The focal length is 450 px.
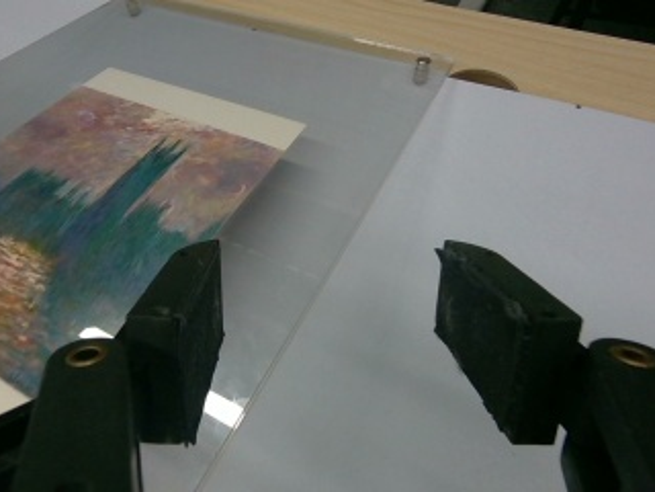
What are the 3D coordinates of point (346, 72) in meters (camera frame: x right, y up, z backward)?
(0.011, 0.104, -0.267)

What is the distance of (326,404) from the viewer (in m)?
0.174

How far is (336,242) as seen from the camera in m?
0.210

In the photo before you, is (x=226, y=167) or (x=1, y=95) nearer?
(x=226, y=167)

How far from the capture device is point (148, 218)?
0.568 feet

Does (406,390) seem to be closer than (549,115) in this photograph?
Yes

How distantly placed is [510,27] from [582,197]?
159mm

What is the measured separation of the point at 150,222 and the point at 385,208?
0.357 ft

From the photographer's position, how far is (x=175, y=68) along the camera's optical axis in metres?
0.281

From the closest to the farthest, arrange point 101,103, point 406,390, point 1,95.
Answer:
1. point 406,390
2. point 101,103
3. point 1,95

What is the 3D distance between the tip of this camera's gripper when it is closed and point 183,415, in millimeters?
53

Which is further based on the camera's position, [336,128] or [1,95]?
[1,95]

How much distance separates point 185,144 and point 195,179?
0.026 m

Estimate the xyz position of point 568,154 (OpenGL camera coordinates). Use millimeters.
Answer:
(117, 44, -225)

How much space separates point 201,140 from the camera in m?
0.206

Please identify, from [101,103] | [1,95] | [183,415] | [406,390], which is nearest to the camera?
[183,415]

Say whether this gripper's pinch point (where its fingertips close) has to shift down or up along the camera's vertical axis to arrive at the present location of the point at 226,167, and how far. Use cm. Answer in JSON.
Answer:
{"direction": "up", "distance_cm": 4.1}

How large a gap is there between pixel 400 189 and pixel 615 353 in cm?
16.0

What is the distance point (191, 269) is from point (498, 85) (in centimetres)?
26.5

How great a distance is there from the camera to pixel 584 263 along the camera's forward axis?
198mm

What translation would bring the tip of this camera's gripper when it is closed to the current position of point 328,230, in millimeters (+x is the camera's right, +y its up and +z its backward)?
(0, 14, -101)

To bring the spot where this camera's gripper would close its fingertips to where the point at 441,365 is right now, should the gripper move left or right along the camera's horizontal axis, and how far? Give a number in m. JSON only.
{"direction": "right", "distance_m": 0.045}

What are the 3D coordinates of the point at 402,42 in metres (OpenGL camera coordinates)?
(0.051, 0.140, -0.310)

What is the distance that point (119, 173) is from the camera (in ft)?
0.624

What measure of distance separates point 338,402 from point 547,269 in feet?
0.346

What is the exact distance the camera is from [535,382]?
0.073 m

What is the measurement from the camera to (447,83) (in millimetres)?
255
